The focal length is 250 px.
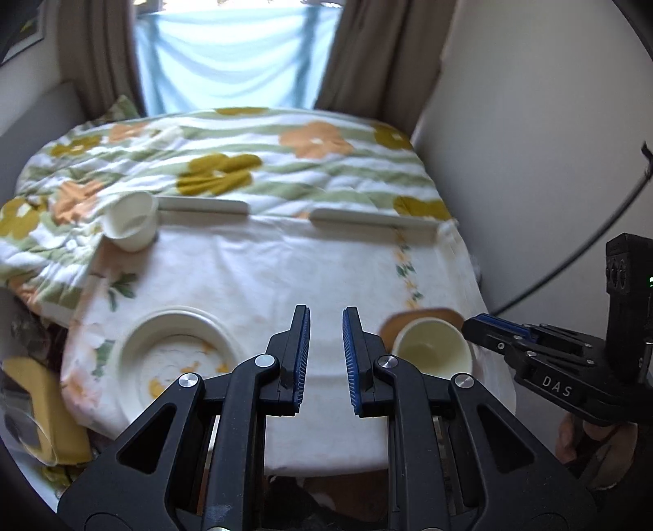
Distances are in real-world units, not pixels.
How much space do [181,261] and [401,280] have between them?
0.357 metres

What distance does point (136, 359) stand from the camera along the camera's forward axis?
0.727ft

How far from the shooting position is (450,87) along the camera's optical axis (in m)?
0.890

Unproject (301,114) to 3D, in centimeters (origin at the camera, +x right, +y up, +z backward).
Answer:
(-11.4, 61.9, -102.6)

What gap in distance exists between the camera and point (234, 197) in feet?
2.189

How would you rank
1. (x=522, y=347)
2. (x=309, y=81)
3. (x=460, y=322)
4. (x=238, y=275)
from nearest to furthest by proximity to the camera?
(x=522, y=347) < (x=460, y=322) < (x=238, y=275) < (x=309, y=81)

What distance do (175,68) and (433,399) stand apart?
1673 mm

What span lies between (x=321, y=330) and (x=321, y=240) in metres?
0.154

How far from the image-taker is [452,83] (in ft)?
2.835

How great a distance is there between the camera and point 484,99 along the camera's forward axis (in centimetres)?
69.6

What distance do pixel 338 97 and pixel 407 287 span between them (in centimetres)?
113.3

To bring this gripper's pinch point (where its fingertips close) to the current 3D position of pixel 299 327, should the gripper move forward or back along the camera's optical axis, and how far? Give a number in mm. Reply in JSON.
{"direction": "back", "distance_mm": 37}

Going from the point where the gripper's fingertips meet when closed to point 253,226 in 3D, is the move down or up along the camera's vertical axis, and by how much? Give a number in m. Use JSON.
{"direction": "up", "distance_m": 0.074}

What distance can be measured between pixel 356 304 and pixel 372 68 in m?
1.201

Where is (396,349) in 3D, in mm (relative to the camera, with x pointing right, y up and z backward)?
(77, -110, -258)

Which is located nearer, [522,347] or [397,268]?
[522,347]

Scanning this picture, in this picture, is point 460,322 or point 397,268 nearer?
point 460,322

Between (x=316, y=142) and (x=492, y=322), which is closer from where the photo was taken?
(x=492, y=322)

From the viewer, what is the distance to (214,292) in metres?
0.332

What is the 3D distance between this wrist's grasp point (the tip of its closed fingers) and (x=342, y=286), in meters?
0.247

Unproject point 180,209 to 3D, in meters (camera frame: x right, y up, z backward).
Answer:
(-0.265, 0.073, -0.398)

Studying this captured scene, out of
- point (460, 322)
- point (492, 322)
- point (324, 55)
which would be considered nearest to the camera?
point (492, 322)

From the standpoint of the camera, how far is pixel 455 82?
2.766ft

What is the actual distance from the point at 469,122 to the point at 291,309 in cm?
98.9

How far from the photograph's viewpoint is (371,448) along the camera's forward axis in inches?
9.27

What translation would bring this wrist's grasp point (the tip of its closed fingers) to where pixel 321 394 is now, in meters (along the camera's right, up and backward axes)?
(-0.007, -0.143, -0.145)

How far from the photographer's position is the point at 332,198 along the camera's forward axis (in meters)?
0.774
